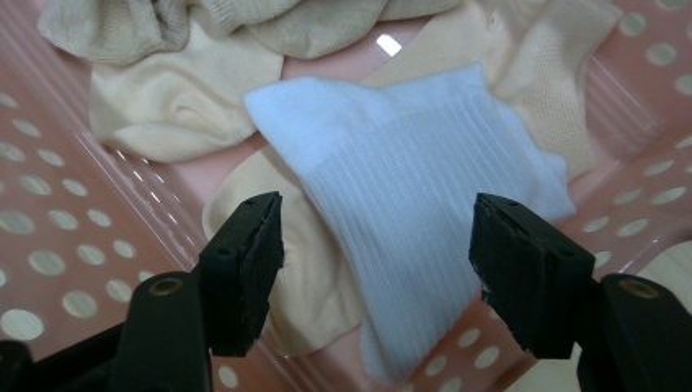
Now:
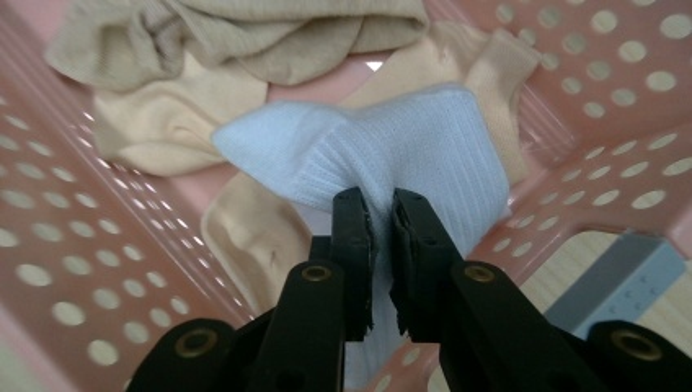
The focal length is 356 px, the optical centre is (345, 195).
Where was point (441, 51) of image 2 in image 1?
[489, 16]
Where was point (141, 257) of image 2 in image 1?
[133, 254]
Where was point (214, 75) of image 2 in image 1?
[223, 48]
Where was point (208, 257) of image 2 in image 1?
hidden
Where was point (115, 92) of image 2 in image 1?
[112, 66]
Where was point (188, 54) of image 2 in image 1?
[194, 24]
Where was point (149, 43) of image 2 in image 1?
[149, 9]
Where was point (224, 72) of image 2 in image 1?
[234, 44]
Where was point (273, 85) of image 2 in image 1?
[289, 59]
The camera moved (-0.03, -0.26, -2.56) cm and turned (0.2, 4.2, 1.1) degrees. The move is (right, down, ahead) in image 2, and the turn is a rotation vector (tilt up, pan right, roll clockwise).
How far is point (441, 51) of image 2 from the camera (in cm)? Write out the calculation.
Same point in image 1: (489, 16)
Lens distortion: small
With the camera's turn undone = (489, 16) rotated by (-0.2, -4.2, -1.1) degrees = (456, 20)
Shift in y = 20 − 51 = -31 px
Pixels from centre = 20 − 195 = -175 px
Depth = (focal length × move down − pixels from centre × move ahead) / shift = (356 × (-0.26) − (-175) × (-2.56)) / (-31) = (-92.56 − 448) / (-31) = -540.56 / (-31) = 17.4 cm
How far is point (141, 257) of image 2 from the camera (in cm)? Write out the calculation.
Same point in image 1: (133, 254)
Lens distortion: small
With the camera's turn undone = (133, 254) rotated by (-0.2, -4.2, -1.1) degrees = (97, 263)
Shift in x = 97 − 141 = -44 px
Pixels from centre = 97 − 345 = -248 px
Depth = (focal length × move right − pixels from centre × move ahead) / shift = (356 × (-0.03) − (-248) × (-2.56)) / (-44) = (-10.68 − 634.88) / (-44) = -645.56 / (-44) = 14.7 cm
